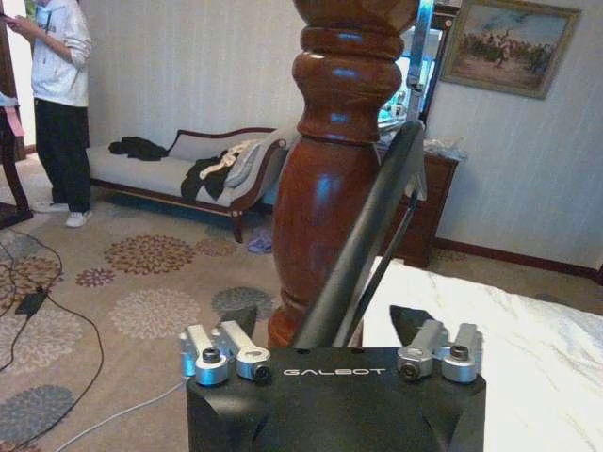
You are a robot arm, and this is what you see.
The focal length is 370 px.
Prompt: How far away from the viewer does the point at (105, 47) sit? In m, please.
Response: It's 3.269 m away.

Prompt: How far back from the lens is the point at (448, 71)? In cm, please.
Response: 290.2 cm from the camera.

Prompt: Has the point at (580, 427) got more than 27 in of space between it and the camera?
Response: Yes

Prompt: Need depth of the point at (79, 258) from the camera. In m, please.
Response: 2.348 m.

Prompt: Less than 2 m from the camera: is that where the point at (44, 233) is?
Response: No

